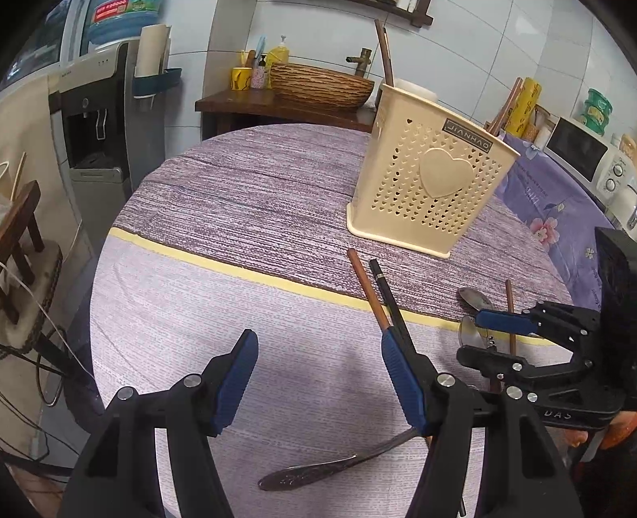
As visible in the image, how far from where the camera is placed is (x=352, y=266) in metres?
0.228

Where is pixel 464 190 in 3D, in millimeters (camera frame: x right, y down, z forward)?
(142, -68, 205)

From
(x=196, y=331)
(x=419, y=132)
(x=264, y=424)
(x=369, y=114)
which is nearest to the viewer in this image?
(x=264, y=424)

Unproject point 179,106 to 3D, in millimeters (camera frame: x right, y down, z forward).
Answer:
(-506, -563, 673)

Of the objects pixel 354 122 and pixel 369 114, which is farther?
pixel 369 114

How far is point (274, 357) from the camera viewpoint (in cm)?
15.3

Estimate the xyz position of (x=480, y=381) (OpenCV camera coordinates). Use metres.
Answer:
(0.143, 0.106, 0.164)

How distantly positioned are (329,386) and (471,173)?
217 mm

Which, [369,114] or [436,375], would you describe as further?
[369,114]

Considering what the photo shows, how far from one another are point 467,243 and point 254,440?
0.346 m

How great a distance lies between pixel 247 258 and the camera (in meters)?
0.207

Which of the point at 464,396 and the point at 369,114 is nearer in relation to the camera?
the point at 464,396

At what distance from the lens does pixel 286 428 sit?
0.121 meters

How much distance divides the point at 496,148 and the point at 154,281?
31.7cm

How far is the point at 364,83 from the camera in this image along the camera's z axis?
66.0 cm

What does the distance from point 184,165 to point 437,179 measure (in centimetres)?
31.7

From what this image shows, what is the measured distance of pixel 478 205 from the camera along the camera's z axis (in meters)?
0.214

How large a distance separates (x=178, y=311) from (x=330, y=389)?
0.120m

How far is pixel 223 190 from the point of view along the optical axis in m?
0.268

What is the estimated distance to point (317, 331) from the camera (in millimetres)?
174

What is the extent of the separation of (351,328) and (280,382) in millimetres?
68

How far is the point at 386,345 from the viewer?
109 millimetres

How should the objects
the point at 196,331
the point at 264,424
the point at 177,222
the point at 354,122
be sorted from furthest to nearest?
the point at 354,122 → the point at 177,222 → the point at 196,331 → the point at 264,424
